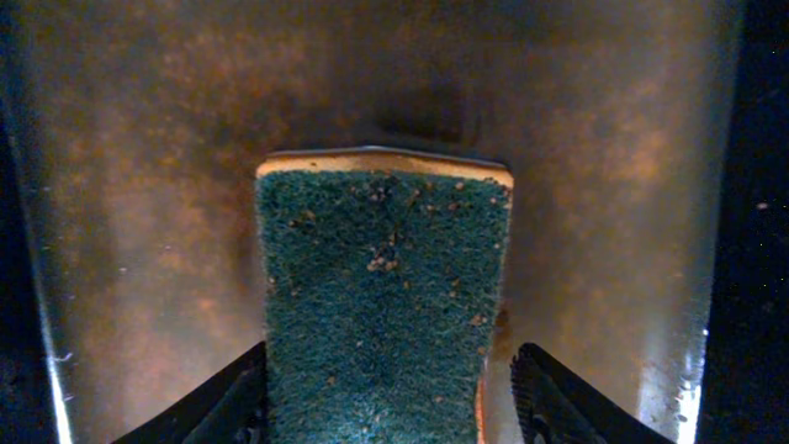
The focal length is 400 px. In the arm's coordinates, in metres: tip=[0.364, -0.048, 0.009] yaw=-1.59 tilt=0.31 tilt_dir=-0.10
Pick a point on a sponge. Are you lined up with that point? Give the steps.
Sponge: pixel (384, 284)
Spot straight below the gripper: (394, 364)
Gap right in the picture ≈ -0.002 m
Gap up in the picture ≈ 0.025 m
Picture right, in the arm's axes = (cos(yaw), sin(yaw)) = (cos(-1.59), sin(-1.59)) = (-0.019, -1.000)
Picture up, in the arm's axes = (-sin(yaw), cos(yaw)) = (1.000, -0.019)
Move = gap right × picture right + gap up × picture up = -0.002 × (-0.019, -1.000) + 0.025 × (1.000, -0.019) = (0.025, 0.002) m
Goal = tip + move = (0.364, -0.048) + (0.025, 0.002) = (0.389, -0.046) m
Length of the move = √(0.025² + 0.002²) = 0.025 m
Lined up (within 0.02 m)? 0.025 ≥ 0.02, so no
